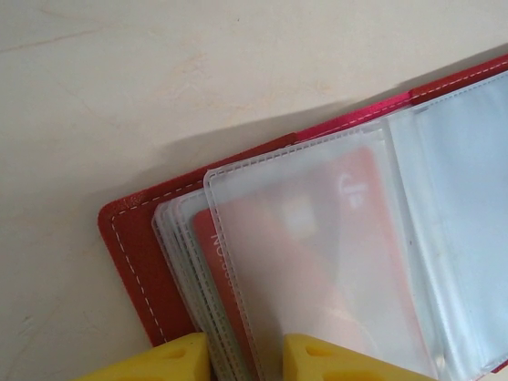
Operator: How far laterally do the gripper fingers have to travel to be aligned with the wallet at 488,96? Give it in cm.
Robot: right by 8.4 centimeters
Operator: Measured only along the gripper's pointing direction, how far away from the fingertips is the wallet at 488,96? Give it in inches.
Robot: 2.4 inches
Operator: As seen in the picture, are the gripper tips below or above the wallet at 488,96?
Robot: below
